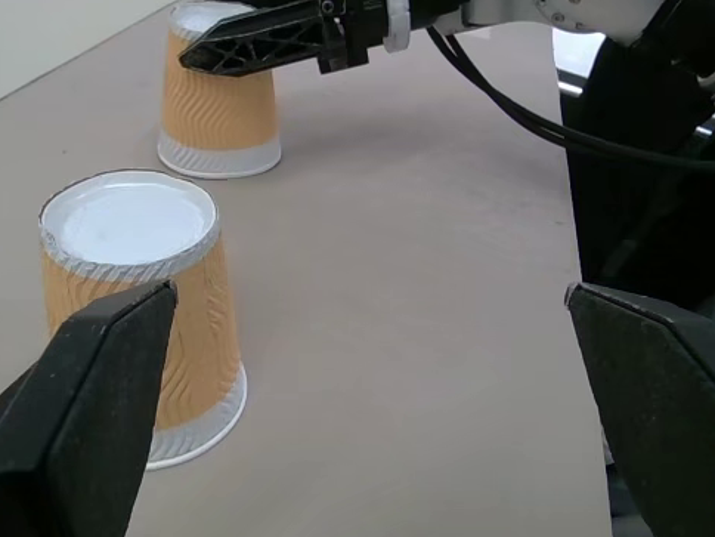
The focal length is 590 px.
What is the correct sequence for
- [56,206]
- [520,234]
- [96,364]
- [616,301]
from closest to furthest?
[96,364], [616,301], [56,206], [520,234]

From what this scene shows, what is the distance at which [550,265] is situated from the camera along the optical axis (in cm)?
32.6

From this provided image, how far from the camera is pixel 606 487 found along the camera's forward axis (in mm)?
222

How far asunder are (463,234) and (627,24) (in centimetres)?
13.6

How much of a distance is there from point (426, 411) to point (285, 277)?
9.8 centimetres

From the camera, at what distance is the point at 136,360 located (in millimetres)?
81

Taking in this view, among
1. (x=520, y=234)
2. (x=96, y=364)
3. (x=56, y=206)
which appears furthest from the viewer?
(x=520, y=234)

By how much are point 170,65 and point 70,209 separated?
167mm

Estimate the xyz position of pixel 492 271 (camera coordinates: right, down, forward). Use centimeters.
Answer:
(7.2, 0.2, 31.5)

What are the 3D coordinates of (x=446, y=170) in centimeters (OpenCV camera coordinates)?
(5.9, -6.5, 39.1)

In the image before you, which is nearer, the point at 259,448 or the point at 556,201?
the point at 259,448

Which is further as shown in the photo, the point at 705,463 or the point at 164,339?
the point at 164,339

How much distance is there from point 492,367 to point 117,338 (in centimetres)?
21.2

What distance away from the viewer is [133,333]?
80 mm

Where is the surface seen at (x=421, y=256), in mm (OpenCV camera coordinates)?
(35, -6, 317)

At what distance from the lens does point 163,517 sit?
0.620ft

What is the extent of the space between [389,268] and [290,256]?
2.04 inches

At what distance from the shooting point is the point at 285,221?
0.325m

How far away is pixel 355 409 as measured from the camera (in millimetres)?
235

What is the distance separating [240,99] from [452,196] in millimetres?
142

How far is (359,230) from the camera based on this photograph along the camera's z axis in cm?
32.7

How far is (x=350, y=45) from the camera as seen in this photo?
305 mm
